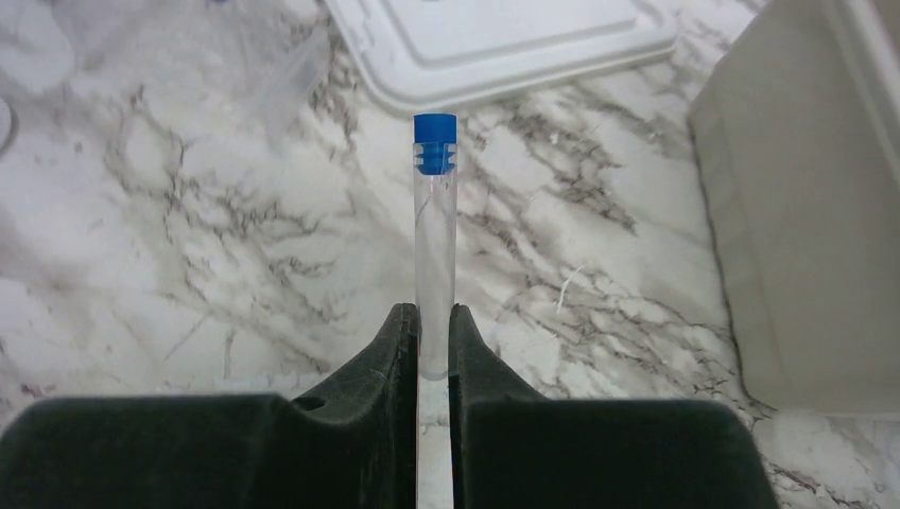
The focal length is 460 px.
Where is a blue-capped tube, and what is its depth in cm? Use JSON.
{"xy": [435, 124], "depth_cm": 13.2}
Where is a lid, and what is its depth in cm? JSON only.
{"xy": [442, 57], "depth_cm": 33.2}
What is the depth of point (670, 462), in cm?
3.1
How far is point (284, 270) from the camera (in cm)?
26.2
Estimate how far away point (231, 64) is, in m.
0.309
